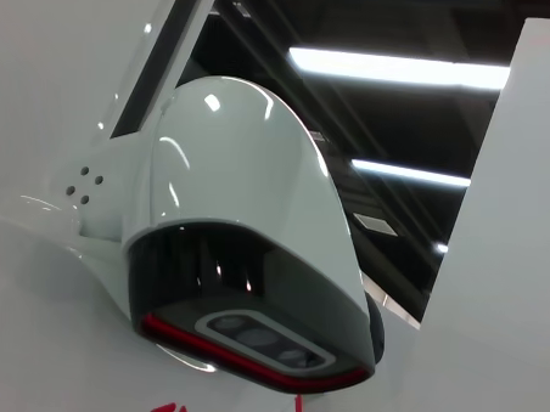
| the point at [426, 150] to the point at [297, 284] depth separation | 3.79 m |
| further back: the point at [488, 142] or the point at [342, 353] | The point at [488, 142] |
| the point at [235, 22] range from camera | 3.62 m |
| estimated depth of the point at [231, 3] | 3.58 m |
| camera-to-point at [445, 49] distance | 3.61 m |
